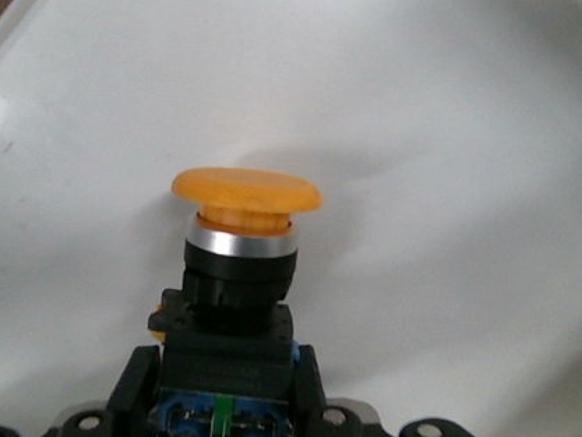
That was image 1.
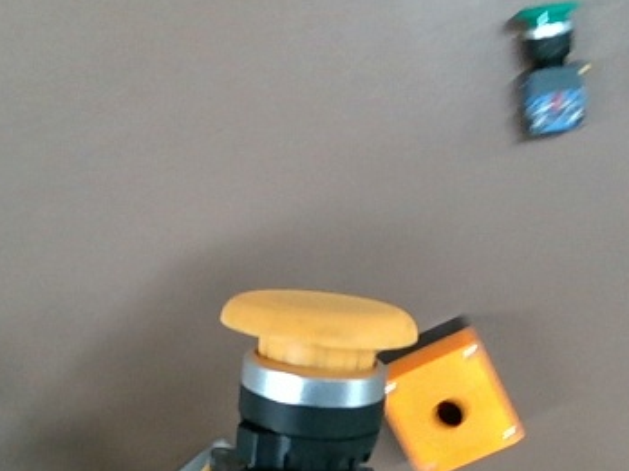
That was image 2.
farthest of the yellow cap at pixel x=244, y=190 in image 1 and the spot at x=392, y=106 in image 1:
the spot at x=392, y=106 in image 1
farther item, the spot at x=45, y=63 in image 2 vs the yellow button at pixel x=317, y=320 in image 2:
the spot at x=45, y=63 in image 2
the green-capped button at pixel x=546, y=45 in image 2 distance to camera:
44.5 cm
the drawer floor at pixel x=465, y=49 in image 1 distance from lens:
15.9 cm
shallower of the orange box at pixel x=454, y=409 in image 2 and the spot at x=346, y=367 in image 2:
the spot at x=346, y=367 in image 2
